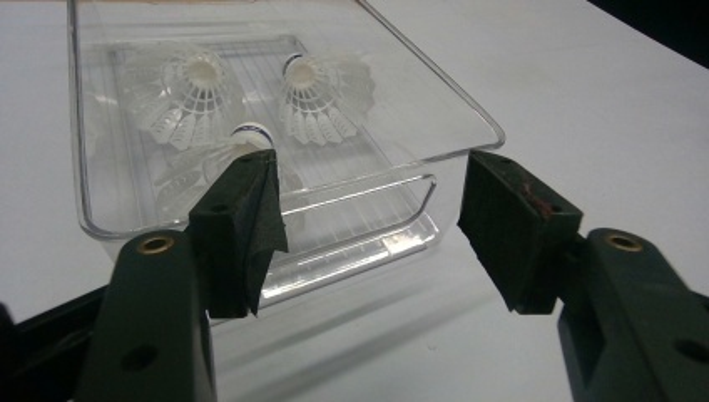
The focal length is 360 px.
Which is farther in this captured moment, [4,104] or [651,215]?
[651,215]

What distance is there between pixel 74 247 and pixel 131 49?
0.616ft

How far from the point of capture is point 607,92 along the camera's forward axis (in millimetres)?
386

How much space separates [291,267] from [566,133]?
0.272m

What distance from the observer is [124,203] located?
7.60 inches

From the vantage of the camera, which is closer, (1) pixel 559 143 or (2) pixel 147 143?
(2) pixel 147 143

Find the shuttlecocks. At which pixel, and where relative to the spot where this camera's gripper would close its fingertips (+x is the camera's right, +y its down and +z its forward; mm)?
[318,96], offset (-30, -68, 146)

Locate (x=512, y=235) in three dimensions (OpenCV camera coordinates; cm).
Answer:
(3.8, 0.8, 8.7)

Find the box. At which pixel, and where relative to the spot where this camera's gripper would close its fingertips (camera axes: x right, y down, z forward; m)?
(467, 118), offset (0.090, -0.066, 0.199)

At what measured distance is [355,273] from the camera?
7.41 inches

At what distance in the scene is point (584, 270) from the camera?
0.072 meters

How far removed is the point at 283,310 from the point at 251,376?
3.1 cm

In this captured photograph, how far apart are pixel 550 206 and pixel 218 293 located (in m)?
0.076

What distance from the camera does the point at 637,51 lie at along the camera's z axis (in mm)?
482

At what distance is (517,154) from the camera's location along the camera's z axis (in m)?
0.284

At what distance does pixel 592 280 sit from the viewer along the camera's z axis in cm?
6.8

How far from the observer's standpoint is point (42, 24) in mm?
288

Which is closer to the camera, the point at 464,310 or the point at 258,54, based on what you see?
the point at 464,310

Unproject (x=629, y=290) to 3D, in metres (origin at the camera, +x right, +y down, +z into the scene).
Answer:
(0.046, 0.015, 0.061)
